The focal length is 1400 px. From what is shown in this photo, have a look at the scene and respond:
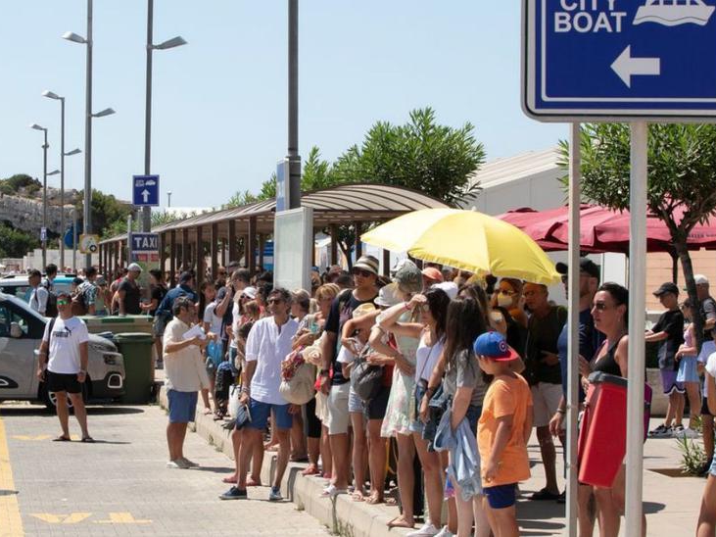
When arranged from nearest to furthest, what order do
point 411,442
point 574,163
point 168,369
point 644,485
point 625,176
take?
point 574,163, point 411,442, point 644,485, point 168,369, point 625,176

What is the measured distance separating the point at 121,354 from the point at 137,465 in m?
6.08

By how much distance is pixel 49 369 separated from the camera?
15.4m

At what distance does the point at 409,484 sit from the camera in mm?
8896

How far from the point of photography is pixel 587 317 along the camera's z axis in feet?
31.8

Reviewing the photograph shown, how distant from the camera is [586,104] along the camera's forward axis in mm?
4139

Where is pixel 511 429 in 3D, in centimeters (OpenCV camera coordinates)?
(76, 80, 702)

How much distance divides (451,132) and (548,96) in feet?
110

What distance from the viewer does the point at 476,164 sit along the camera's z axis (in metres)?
37.5

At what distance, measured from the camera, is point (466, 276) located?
38.5 ft

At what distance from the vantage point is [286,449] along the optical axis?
11.2m

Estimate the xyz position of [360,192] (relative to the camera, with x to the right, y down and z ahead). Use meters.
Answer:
(0.04, -1.03, 18.91)

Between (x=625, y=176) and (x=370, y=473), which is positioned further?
(x=625, y=176)

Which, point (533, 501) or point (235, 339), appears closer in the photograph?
point (533, 501)

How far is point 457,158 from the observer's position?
37.1m

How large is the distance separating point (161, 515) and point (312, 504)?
1.19m

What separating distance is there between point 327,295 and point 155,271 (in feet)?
47.9

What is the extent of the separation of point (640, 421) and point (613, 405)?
324 cm

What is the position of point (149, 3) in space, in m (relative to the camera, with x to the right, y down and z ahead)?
(-4.88, -6.21, 32.43)

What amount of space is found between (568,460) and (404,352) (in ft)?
13.6

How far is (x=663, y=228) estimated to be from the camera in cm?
1493

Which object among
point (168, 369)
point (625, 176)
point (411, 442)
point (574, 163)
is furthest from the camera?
point (625, 176)

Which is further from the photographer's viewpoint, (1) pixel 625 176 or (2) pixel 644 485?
(1) pixel 625 176
